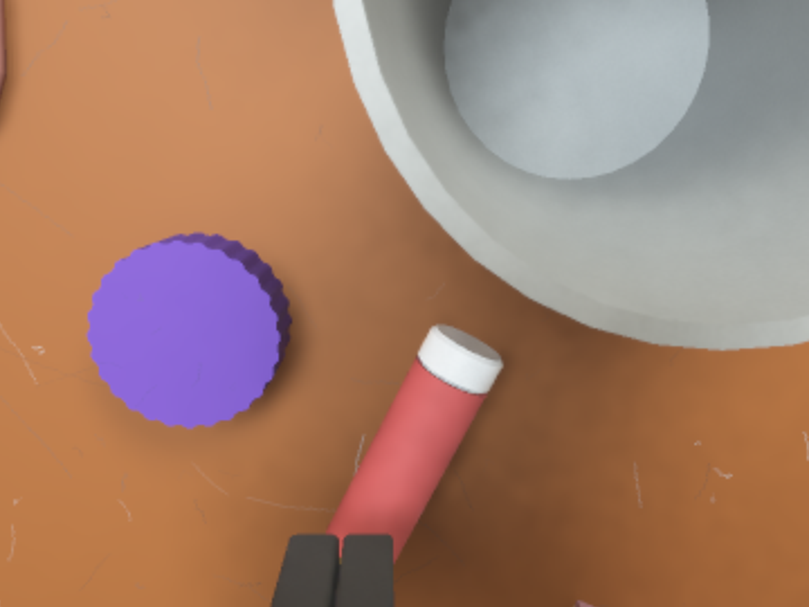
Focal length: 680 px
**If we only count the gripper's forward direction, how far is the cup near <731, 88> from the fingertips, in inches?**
0.8 in

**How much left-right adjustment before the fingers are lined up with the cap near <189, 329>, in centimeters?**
Left 3.5 cm

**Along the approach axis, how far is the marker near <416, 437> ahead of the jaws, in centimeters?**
2.1 cm

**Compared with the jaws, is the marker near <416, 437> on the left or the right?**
Right

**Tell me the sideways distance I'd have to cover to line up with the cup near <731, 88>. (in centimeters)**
Right 7.8 cm

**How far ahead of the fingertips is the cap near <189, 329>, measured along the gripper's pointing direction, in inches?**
1.0 in

